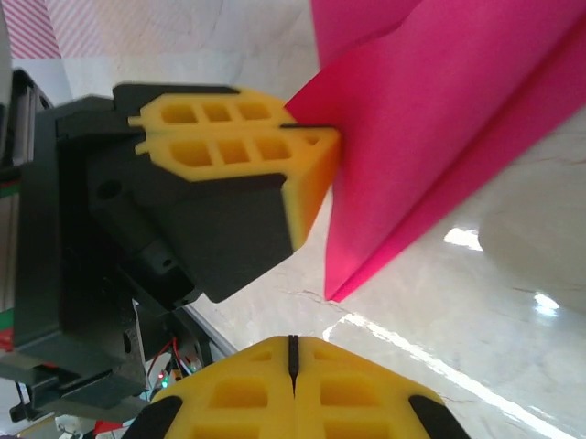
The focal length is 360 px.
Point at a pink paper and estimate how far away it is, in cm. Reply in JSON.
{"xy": [428, 100], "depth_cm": 8.5}
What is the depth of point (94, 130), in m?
0.094
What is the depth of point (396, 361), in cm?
13.9
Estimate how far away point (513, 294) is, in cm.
9.5
